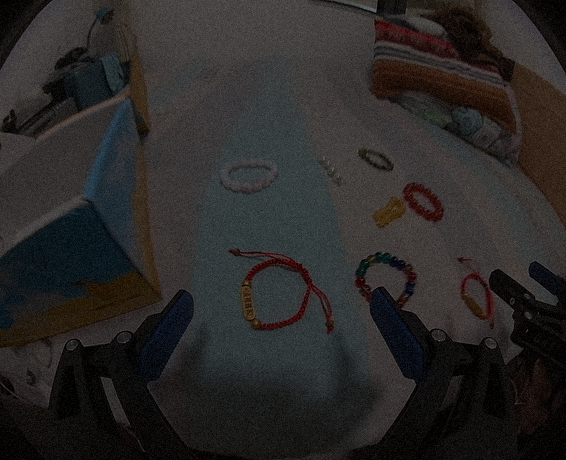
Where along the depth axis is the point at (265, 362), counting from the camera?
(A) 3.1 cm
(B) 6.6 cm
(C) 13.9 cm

(C) 13.9 cm

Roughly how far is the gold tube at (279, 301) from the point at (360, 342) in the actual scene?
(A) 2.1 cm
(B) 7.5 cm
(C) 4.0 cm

(B) 7.5 cm

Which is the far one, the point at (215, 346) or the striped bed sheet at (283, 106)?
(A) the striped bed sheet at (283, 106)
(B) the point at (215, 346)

(A) the striped bed sheet at (283, 106)

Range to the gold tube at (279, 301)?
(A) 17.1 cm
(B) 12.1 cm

(A) 17.1 cm

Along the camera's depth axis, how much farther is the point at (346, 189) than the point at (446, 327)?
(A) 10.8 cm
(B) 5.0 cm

(A) 10.8 cm

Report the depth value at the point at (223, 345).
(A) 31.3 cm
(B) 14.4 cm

(B) 14.4 cm

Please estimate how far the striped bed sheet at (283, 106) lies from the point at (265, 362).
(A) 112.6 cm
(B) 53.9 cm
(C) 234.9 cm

(B) 53.9 cm

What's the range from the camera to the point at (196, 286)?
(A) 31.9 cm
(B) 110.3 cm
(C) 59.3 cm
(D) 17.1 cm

(D) 17.1 cm

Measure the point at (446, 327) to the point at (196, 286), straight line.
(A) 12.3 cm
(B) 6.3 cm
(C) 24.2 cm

(C) 24.2 cm

